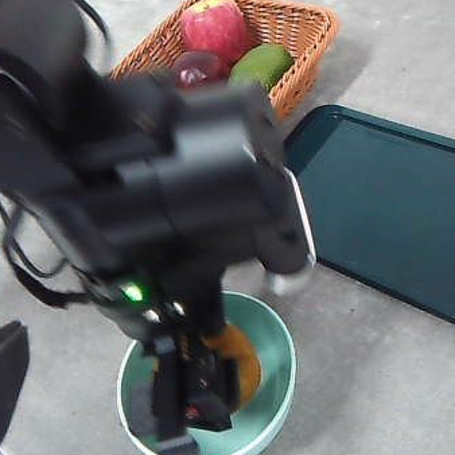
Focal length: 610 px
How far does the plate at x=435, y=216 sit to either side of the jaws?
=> Best guess: 149 mm to the right.
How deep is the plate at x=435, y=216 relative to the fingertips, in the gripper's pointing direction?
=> 347 mm.
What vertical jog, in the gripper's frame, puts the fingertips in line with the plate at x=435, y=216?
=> It's 123 mm down.
